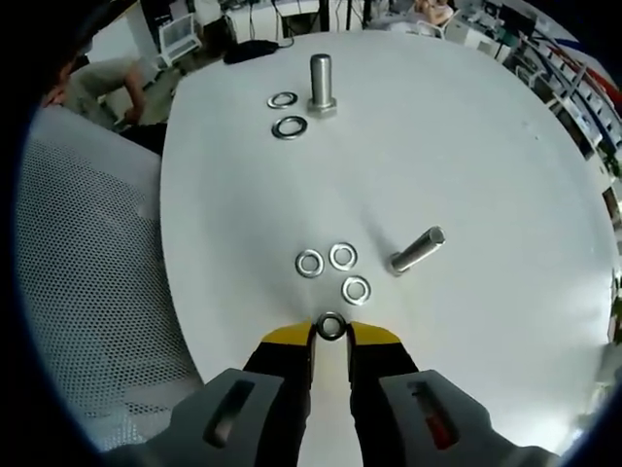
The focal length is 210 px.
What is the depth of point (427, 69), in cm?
24.8
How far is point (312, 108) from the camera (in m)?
0.18
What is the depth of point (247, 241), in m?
0.14
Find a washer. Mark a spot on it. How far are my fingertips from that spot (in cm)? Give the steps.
Where the fingertips would meet: pixel (341, 316), depth ≈ 12.8 cm
Washer: pixel (355, 279), depth ≈ 13.2 cm
Forward = object depth - fingertip depth = 13.2 - 12.8 = 0.4 cm
Right of the fingertips ≈ 0.9 cm
Down from the fingertips ≈ -2.4 cm
Straight-line distance = √(forward² + right² + down²) = √(0.4² + 0.9² + (-2.4)²) = 2.6 cm
